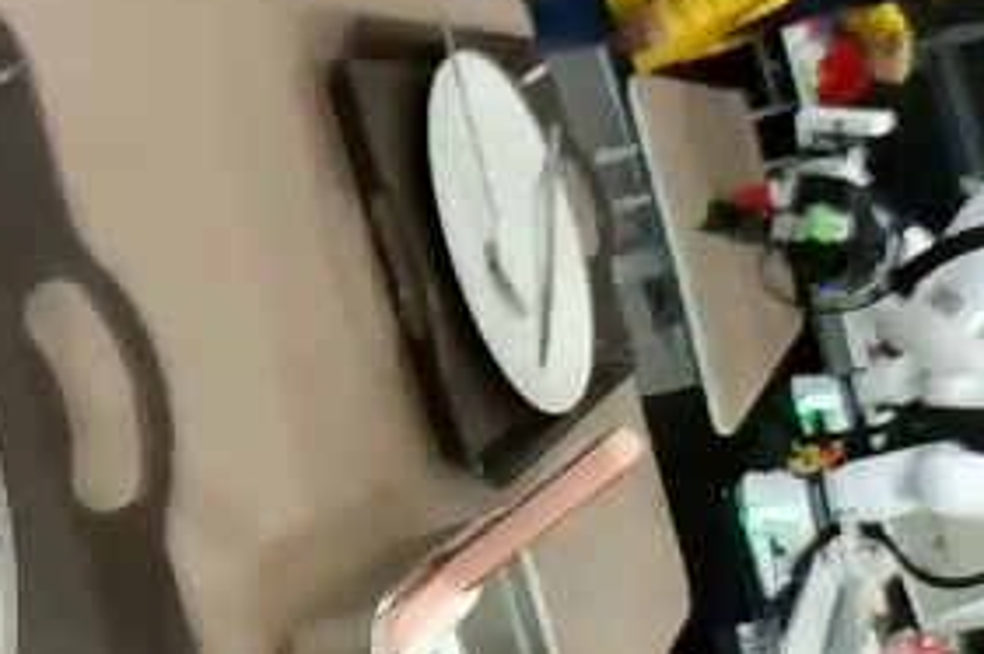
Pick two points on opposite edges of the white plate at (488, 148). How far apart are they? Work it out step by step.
Physical size ≈ 25.8 cm
Edge pixels: (461, 50), (559, 411)
Apparent size = √((559 - 461)² + (411 - 50)²) = 374 px
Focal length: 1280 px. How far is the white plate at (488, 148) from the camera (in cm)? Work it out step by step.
Depth = focal length · physical size / apparent size = 1280 · 25.8 / 374 = 88.3 cm
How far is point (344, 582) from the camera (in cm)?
60.5
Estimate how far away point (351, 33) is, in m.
0.733
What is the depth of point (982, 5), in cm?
398.3
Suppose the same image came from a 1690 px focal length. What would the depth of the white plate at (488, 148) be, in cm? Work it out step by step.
Depth = focal length · physical size / apparent size = 1690 · 25.8 / 374 = 116.6 cm
